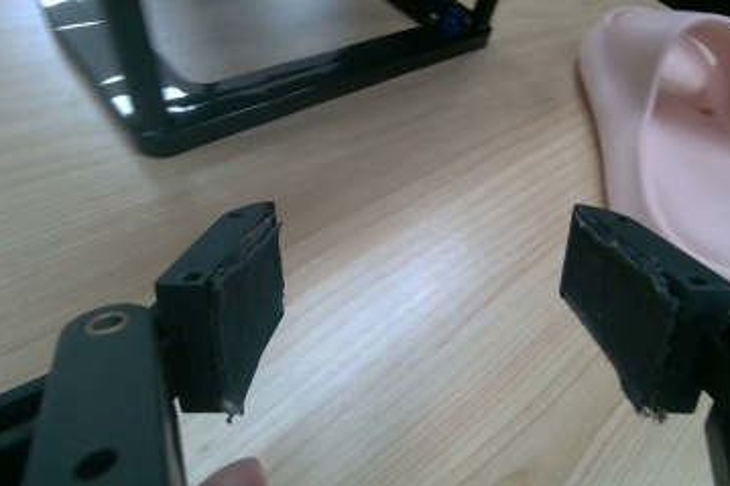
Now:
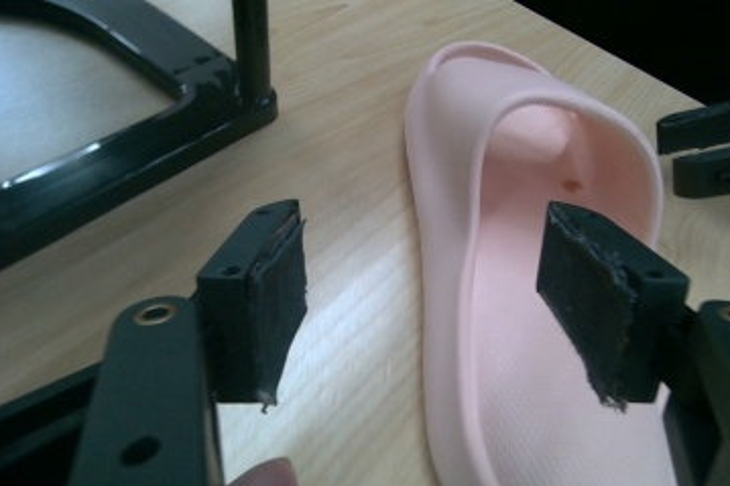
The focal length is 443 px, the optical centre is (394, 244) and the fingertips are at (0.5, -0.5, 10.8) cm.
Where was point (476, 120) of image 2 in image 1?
[655, 42]
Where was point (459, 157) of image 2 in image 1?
[639, 69]
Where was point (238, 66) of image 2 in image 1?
[475, 8]
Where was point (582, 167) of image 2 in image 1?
[717, 98]
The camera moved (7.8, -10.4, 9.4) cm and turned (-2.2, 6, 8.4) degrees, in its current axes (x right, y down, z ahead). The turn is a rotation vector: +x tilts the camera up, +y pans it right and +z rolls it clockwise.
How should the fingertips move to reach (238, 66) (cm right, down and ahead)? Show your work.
Match in image 1: (475, 8)
Lens distortion: small
Corrected for the turn = (475, 8) rotated by (2.2, -6, -8.4) degrees = (392, -18)
Shift in x = 392 - 238 = 154 px
Pixels from centre = 392 - 394 = -2 px
Depth = (focal length * move right - pixels from centre * move ahead) / shift = (443 * 7.8 - (-2) * 9.4) / 154 = (3455.4 - (-18.8)) / 154 = 3474.2 / 154 = 22.6 cm
Right of the camera = (x - centre x) * depth / focal length = (238 - 394) * 22.6 / 443 = -8.0 cm
Down from the camera = (y - centre y) * depth / focal length = (66 - 244) * 22.6 / 443 = -9.1 cm
From the fingertips = (right, down, depth) - fingertips = (-8.0, -9.1, 22.6) - (0.5, -0.5, 10.8) = (-8.5, -8.6, 11.8) cm
Between the fingers? no
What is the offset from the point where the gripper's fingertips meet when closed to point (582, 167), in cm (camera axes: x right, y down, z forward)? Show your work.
Match in image 1: (717, 98)
Lens distortion: small
Corrected for the turn = (717, 98) rotated by (2.2, -6, -8.4) degrees = (631, 49)
Shift in y = 49 - 167 = -118 px
Pixels from centre = 49 - 244 = -195 px
Depth = (focal length * move down - pixels from centre * move ahead) / shift = (443 * (-10.4) - (-195) * 9.4) / (-118) = (-4607.2 - (-1833)) / (-118) = -2774.2 / (-118) = 23.5 cm
Right of the camera = (x - centre x) * depth / focal length = (582 - 394) * 23.5 / 443 = 10.0 cm
Down from the camera = (y - centre y) * depth / focal length = (167 - 244) * 23.5 / 443 = -4.1 cm
From the fingertips = (right, down, depth) - fingertips = (10.0, -4.1, 23.5) - (0.5, -0.5, 10.8) = (9.5, -3.6, 12.7) cm
Between the fingers? no
